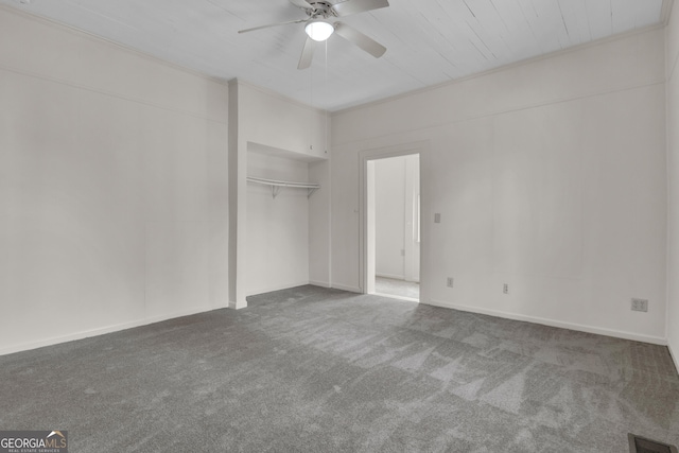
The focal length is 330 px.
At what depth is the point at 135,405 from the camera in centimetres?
202

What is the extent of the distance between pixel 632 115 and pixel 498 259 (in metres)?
1.85

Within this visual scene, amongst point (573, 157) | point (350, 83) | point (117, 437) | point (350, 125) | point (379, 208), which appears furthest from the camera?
point (379, 208)

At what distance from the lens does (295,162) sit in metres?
5.59

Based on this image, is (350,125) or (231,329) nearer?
(231,329)

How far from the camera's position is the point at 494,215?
12.8ft

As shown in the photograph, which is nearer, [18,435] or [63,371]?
[18,435]

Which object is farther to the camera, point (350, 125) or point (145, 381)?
point (350, 125)

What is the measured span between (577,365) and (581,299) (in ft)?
3.38

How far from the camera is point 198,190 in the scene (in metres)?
4.07

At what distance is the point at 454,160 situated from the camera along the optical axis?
422 cm

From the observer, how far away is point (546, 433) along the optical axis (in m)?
1.77

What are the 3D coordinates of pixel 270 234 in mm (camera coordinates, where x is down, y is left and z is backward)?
(133, 1085, -5184)

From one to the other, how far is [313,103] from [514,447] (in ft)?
15.6

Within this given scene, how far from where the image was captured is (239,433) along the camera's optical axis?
5.78ft

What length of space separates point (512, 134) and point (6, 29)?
16.0 feet

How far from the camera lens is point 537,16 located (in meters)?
2.89

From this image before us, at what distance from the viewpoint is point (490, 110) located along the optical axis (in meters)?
3.94

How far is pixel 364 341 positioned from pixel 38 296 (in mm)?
2913

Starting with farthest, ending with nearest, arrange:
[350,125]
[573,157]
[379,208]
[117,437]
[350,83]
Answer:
[379,208] → [350,125] → [350,83] → [573,157] → [117,437]

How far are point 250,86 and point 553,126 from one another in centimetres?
362

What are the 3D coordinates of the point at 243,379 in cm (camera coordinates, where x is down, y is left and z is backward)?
(109, 68, -237)

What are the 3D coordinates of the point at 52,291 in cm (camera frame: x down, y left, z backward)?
(58, 257, -298)
